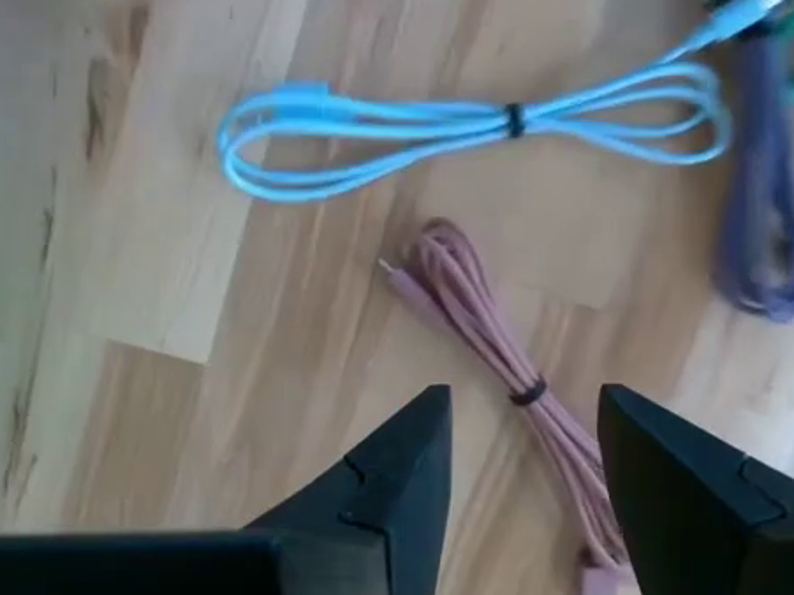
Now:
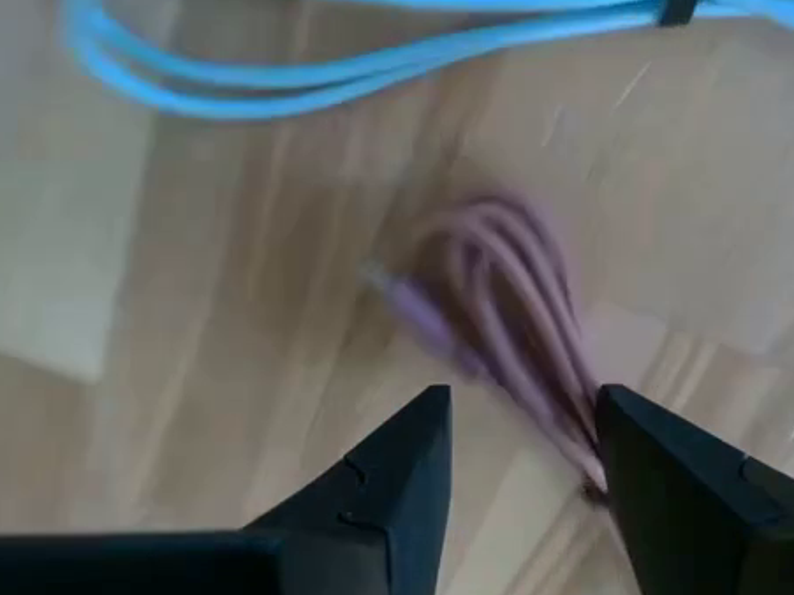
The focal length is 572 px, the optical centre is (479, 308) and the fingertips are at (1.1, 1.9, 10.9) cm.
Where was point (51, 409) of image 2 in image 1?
[175, 384]
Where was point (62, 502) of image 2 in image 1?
[175, 454]
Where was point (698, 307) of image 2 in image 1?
[558, 282]
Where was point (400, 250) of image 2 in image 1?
[396, 255]
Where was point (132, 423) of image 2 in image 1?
[227, 390]
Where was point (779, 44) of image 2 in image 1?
[569, 143]
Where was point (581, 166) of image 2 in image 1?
[481, 207]
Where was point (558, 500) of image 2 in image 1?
[498, 419]
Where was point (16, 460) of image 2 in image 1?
[147, 425]
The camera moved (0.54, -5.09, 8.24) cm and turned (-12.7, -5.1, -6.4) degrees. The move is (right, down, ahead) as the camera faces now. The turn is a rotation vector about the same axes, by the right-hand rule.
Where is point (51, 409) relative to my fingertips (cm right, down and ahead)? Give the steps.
In image 1: (175, 384)
Lens distortion: small
Corrected for the turn = (175, 384) rotated by (12.7, 5.1, 6.4) degrees = (238, 226)
Disparity in x = 238 - 51 = 187 px
Pixels from centre = 238 - 479 = -241 px
Depth = (focal length · move right - pixels from centre · move ahead) / disparity = (572 · 0.54 - (-241) · 8.24) / 187 = (308.88 - (-1985.84)) / 187 = 2294.72 / 187 = 12.3 cm
Right of the camera = (x - centre x) · depth / focal length = (51 - 479) · 12.3 / 572 = -9.2 cm
Down from the camera = (y - centre y) · depth / focal length = (409 - 308) · 12.3 / 572 = 2.2 cm
From the fingertips = (right, down, depth) - fingertips = (-9.2, 2.2, 12.3) - (1.1, 1.9, 10.9) = (-10.3, 0.3, 1.4) cm
Between the fingers? no
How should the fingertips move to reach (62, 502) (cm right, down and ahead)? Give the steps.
In image 1: (175, 454)
Lens distortion: small
Corrected for the turn = (175, 454) rotated by (12.7, 5.1, 6.4) degrees = (237, 292)
Disparity in y = 292 - 502 = -210 px
Pixels from centre = 292 - 308 = -16 px
Depth = (focal length · move down - pixels from centre · move ahead) / disparity = (572 · (-5.09) - (-16) · 8.24) / (-210) = (-2911.48 - (-131.84)) / (-210) = -2779.64 / (-210) = 13.2 cm
Right of the camera ≈ -9.8 cm
Down from the camera ≈ 4.5 cm
From the fingertips = (right, down, depth) - fingertips = (-9.8, 4.5, 13.2) - (1.1, 1.9, 10.9) = (-10.9, 2.6, 2.3) cm
Between the fingers? no
